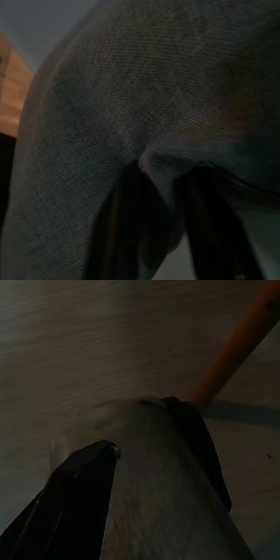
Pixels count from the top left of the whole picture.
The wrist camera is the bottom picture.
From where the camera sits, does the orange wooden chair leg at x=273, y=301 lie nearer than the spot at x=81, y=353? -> Yes.
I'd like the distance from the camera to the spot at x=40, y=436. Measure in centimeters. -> Its depth is about 44.9 centimeters.
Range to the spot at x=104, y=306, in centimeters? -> The depth is 45.6 centimeters.
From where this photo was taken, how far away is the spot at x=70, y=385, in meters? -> The spot at x=70, y=385 sits about 0.450 meters away.
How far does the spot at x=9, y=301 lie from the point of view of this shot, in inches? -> Somewhere near 18.1 inches.
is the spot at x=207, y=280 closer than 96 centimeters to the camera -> Yes.
